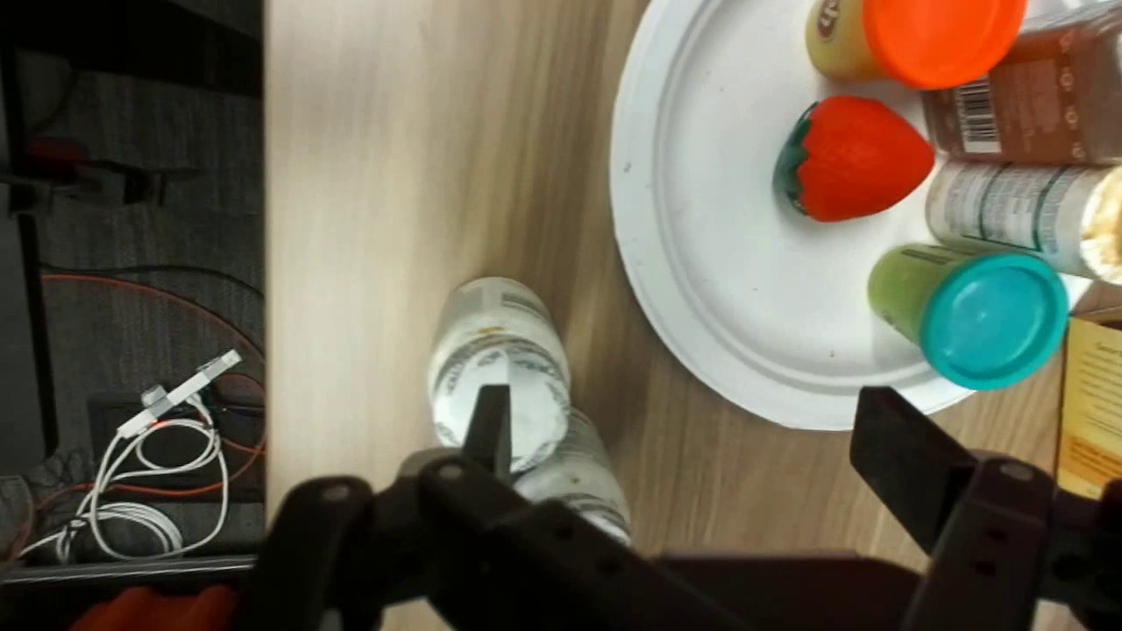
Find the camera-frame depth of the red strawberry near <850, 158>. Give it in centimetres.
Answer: The red strawberry near <850, 158> sits about 21.6 centimetres away.
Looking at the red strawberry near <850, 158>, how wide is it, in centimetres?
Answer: I'd estimate 4.1 centimetres.
